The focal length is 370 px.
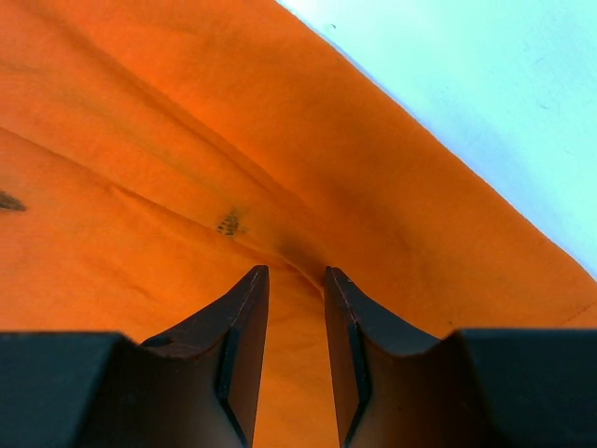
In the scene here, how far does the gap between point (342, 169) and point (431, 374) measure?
12.5 cm

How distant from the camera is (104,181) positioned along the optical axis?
15.3 centimetres

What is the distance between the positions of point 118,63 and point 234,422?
0.128 meters

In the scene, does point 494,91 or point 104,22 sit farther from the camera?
point 494,91

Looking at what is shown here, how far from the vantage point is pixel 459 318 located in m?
0.191

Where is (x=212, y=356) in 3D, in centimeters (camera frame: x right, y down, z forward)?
(-1.4, 2.2, 6.1)

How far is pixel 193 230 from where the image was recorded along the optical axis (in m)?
0.164

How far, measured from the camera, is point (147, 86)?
0.453 ft

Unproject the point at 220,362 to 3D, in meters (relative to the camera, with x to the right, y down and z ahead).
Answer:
(-0.013, 0.025, 0.066)

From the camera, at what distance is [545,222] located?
0.175m

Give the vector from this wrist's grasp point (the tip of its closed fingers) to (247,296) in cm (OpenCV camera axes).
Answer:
(-1.4, 0.1, -4.2)

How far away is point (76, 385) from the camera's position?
0.031m

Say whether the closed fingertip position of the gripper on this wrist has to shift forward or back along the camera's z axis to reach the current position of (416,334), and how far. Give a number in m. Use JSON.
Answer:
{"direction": "back", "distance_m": 0.072}

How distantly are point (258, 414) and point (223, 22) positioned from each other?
0.198m

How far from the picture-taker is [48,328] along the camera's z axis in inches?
7.05

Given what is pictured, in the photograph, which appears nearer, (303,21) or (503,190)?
(303,21)

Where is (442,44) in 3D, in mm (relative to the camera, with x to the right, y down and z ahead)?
(58, -70, 143)

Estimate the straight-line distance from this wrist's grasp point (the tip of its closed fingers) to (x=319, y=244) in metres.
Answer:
0.026

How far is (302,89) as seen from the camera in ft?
0.467

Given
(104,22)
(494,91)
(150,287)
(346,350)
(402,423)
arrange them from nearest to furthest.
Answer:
(402,423) → (346,350) → (104,22) → (494,91) → (150,287)

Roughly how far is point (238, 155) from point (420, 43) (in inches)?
3.32

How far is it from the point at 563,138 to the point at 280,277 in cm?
14.2

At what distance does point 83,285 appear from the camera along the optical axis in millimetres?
171

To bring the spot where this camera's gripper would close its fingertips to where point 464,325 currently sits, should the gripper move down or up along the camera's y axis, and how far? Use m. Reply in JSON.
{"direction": "down", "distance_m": 0.034}

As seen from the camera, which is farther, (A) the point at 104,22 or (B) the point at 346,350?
(A) the point at 104,22

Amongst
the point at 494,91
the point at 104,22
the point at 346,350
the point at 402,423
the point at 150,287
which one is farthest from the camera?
the point at 150,287

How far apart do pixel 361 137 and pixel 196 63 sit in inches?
2.77
